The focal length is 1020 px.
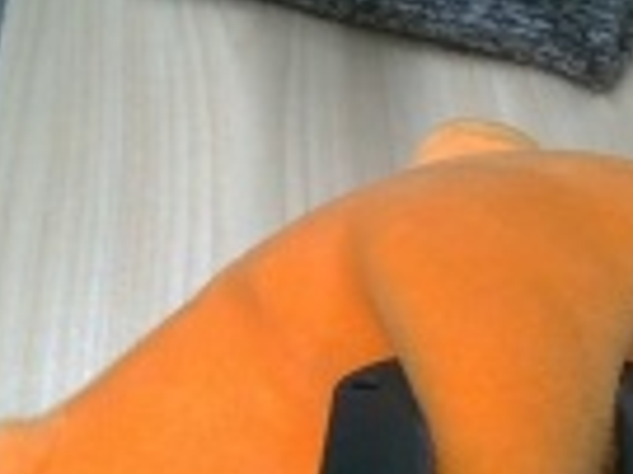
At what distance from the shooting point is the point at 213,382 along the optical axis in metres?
0.131

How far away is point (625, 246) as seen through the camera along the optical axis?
12.5 centimetres

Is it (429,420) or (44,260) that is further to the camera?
(44,260)

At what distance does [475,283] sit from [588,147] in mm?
158

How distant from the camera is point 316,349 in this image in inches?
4.94

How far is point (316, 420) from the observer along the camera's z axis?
11.6 cm

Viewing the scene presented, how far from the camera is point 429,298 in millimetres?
109

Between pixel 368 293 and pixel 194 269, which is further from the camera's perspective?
pixel 194 269

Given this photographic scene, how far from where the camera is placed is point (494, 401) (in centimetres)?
9.1

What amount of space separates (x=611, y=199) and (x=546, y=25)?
139 millimetres

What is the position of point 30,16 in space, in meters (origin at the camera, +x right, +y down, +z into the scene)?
(-0.081, -0.062, 0.309)

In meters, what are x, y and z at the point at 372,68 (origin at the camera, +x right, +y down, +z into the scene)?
(0.016, -0.045, 0.283)

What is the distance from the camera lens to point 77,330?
234 millimetres

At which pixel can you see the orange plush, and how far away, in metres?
(518, 307), 0.105 metres

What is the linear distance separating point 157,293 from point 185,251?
0.53 inches

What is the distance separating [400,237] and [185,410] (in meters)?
0.035

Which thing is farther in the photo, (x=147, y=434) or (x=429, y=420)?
(x=147, y=434)

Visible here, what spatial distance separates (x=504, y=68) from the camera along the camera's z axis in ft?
0.913
